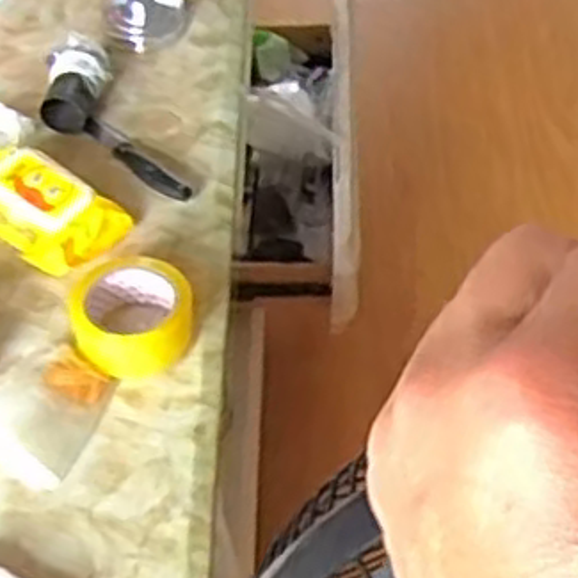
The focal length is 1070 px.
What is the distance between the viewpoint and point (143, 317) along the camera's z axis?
100.4 cm

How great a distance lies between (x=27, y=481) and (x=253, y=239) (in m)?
0.60

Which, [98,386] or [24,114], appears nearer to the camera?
[98,386]

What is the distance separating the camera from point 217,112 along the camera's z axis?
3.793ft

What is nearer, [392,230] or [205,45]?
[205,45]

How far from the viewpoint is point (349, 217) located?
1283 mm

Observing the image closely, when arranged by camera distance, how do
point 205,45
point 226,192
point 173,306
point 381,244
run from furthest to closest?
1. point 381,244
2. point 205,45
3. point 226,192
4. point 173,306

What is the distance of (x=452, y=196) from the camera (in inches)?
68.69

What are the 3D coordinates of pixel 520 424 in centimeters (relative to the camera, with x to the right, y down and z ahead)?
(4.0, 2.3, 18.3)

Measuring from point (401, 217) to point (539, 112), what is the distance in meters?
0.34

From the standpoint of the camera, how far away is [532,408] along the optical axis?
182mm

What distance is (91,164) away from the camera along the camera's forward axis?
1135 millimetres

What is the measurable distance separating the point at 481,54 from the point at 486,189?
0.24 meters

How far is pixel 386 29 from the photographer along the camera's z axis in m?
1.77

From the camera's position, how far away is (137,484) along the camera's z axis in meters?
0.89

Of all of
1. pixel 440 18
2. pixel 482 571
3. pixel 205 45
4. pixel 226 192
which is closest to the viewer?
pixel 482 571

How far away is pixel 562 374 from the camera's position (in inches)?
7.25

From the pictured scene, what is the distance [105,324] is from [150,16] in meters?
0.43

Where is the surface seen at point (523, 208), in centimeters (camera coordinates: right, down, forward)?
(39.7, -13.5, 180.4)

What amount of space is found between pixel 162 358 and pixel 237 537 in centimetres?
32.6

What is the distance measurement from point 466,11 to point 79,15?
33.40 inches

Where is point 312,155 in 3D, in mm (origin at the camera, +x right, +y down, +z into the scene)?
(31, -179, 1435)

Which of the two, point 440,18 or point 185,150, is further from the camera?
point 440,18
